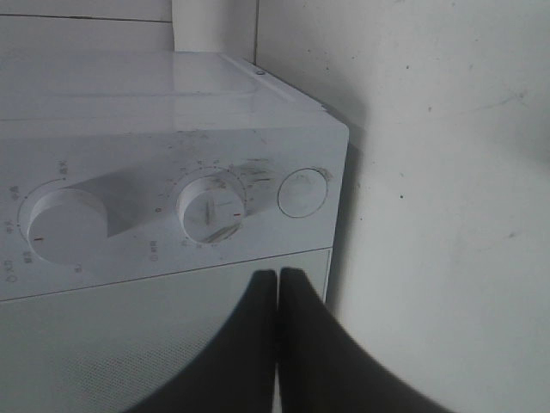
From the lens, the round button located at (302, 193) is about 11 inches away.
Along the camera's viewing axis, the surface at (344, 276) is 13 inches out.
From the viewpoint of this photo, the surface at (289, 366) is 3 inches away.
Relative to the camera, the surface at (394, 152) sits at a depth of 10 inches.
Of the surface at (149, 315) and the surface at (75, 13), the camera is closer to the surface at (149, 315).
The surface at (388, 30) is at a depth of 10 inches.
Measured from the camera, the surface at (90, 186) is 9 inches away.
The 3D distance between the round button located at (302, 193) and the surface at (90, 186) comes to 5 inches.
